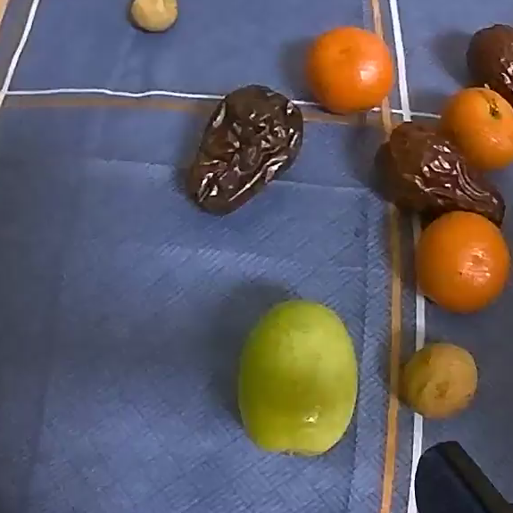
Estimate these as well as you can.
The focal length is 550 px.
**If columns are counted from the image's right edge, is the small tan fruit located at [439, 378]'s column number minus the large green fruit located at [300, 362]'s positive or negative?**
negative

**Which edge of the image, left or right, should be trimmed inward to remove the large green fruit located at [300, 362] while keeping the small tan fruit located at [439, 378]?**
left

